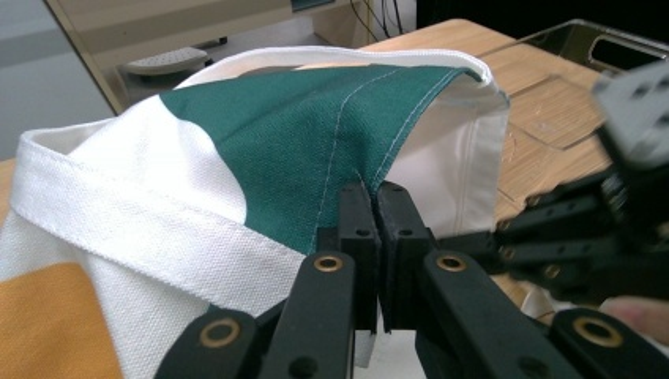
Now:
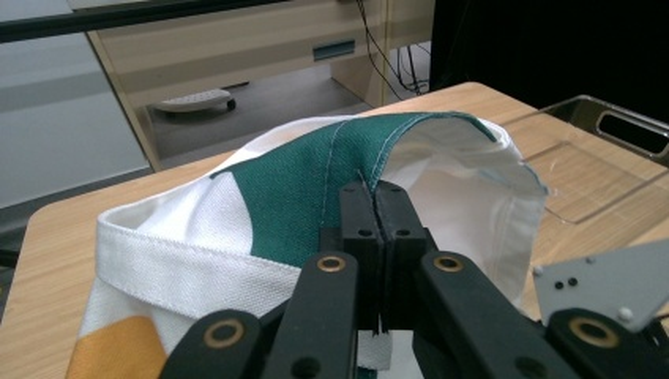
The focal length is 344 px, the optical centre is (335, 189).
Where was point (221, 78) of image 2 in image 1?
[194, 33]
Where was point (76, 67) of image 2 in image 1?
[29, 24]
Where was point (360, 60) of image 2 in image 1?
[343, 11]
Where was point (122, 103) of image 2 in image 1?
[87, 65]
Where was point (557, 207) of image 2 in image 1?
[547, 140]
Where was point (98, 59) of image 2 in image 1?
[53, 15]
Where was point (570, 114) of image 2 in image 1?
[561, 45]
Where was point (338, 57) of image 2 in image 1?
[318, 7]
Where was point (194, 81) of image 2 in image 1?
[165, 38]
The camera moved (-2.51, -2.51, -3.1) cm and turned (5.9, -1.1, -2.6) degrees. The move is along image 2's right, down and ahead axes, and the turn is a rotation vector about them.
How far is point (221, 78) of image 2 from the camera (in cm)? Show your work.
In image 1: (194, 33)
Lens distortion: small
With the camera's turn undone = (194, 33) rotated by (-5.9, 1.1, 2.6) degrees = (213, 69)
Parallax in y = 69 − 78 = -9 px, too small to triangulate
Estimated depth ≈ 144.1 cm
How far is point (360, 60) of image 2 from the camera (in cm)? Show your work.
In image 1: (343, 11)
Lens distortion: small
With the camera's turn undone = (343, 11) rotated by (-5.9, 1.1, 2.6) degrees = (356, 54)
Parallax in y = 54 − 60 = -6 px, too small to triangulate
Estimated depth ≈ 190.2 cm
